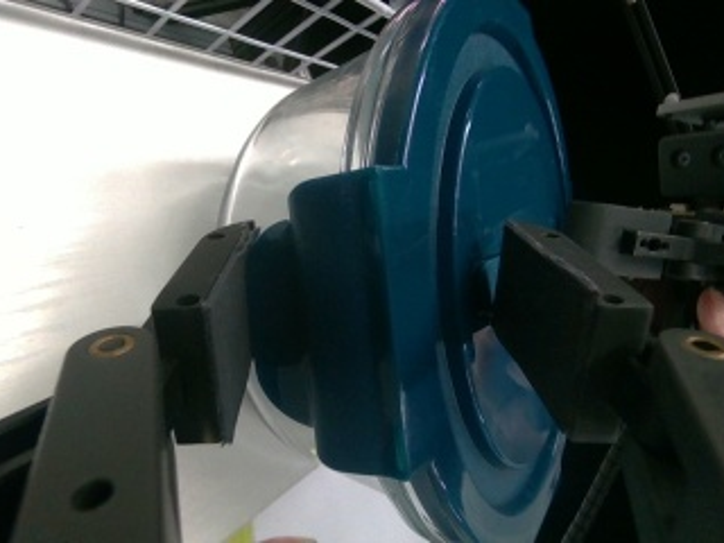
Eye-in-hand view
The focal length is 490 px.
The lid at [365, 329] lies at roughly 81 mm from the camera.
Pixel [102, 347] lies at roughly 70 mm from the camera.
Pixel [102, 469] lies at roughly 49 mm from the camera.
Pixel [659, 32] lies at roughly 1056 mm from the camera.
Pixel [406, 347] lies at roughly 82 mm from the camera.
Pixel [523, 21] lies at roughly 148 mm from the camera.
